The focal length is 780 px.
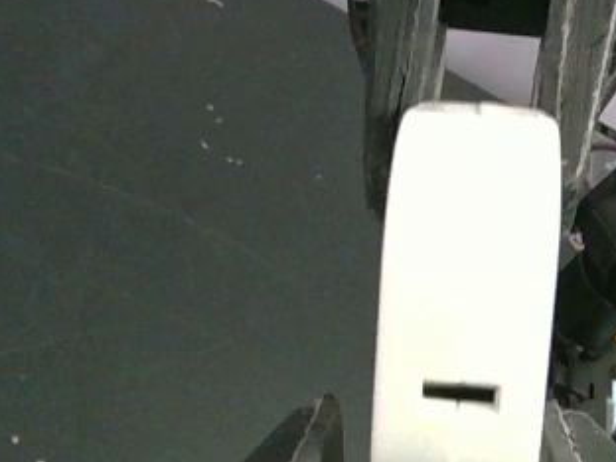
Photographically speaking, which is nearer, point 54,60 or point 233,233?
point 233,233

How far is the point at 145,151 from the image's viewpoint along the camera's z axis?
54.3 cm

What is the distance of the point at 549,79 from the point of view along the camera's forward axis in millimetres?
104

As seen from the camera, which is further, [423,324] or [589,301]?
[589,301]

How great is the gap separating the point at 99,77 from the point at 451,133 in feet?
1.719

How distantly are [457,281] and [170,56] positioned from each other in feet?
1.851

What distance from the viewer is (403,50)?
0.108 m

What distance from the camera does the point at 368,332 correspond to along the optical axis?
513mm

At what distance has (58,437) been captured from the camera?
0.405 metres

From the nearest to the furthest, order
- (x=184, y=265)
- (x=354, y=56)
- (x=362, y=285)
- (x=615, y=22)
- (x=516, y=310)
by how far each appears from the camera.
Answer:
(x=516, y=310)
(x=615, y=22)
(x=184, y=265)
(x=362, y=285)
(x=354, y=56)

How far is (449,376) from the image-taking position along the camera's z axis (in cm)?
8.3

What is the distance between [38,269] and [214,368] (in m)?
0.111

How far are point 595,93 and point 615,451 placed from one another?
1.94 inches

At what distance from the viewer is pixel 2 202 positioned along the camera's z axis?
1.570 ft

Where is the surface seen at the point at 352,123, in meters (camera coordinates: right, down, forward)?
(0.038, -0.090, 0.646)

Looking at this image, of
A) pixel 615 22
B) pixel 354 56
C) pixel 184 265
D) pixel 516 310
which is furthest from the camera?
pixel 354 56

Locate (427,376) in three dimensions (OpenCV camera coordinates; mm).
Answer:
(13, 16, 83)

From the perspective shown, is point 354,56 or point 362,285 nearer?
point 362,285

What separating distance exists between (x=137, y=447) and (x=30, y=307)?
3.78 inches

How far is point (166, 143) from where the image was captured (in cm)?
55.5

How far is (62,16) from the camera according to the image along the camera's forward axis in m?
0.598

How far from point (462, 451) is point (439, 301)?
0.054 feet

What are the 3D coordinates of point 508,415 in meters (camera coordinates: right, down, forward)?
(0.022, 0.020, 0.082)
